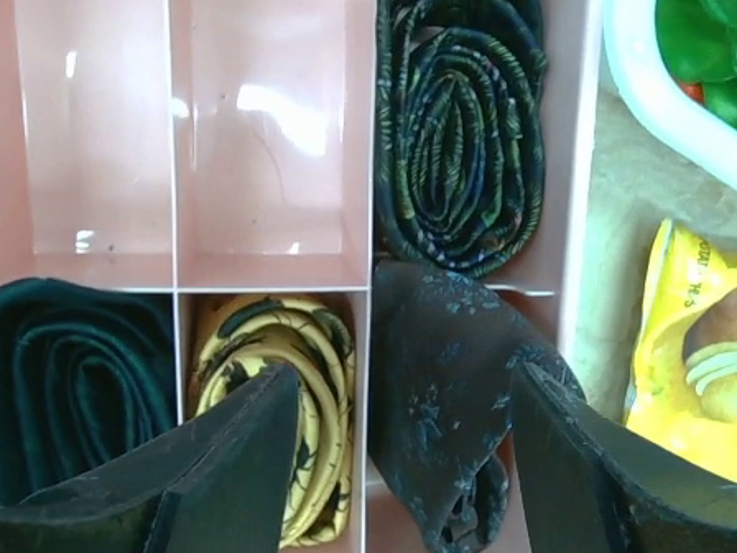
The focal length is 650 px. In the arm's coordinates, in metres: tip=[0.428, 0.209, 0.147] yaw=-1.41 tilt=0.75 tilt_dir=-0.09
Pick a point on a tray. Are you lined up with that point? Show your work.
Tray: at (122, 88)
Where the gripper would land if lowered straight down: (360, 323)
Error right in the picture ≈ -0.079 m
Error up in the picture ≈ 0.082 m
Picture right, in the arm's axes = (cos(yaw), sin(yaw)) = (cos(-1.41), sin(-1.41)) = (0.160, -0.987)
Picture up, in the arm's axes = (-sin(yaw), cos(yaw)) = (0.987, 0.160)
Move = error right × picture right + error up × picture up = -0.079 × (0.160, -0.987) + 0.082 × (0.987, 0.160) = (0.068, 0.091) m
New position = tip + move = (0.428, 0.209) + (0.068, 0.091) = (0.496, 0.300) m
Length of the move = √(0.068² + 0.091²) = 0.114 m
Lined up (within 0.02 m)? 0.114 ≥ 0.02, so no
